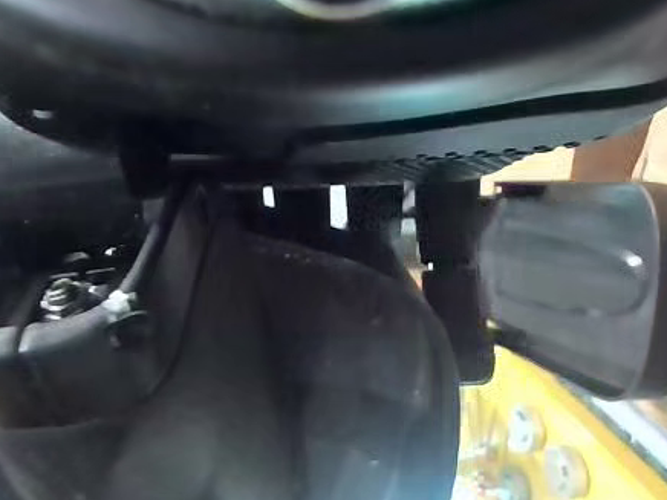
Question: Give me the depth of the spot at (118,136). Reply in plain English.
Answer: From the lens, the spot at (118,136) is about 0.06 meters away.

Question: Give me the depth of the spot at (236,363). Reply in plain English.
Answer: From the lens, the spot at (236,363) is about 0.07 meters away.

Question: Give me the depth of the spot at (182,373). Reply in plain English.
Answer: From the lens, the spot at (182,373) is about 0.06 meters away.

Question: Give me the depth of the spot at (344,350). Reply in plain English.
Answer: From the lens, the spot at (344,350) is about 0.09 meters away.

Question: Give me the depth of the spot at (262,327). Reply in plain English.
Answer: From the lens, the spot at (262,327) is about 0.08 meters away.

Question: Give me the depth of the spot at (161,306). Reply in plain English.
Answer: From the lens, the spot at (161,306) is about 0.06 meters away.

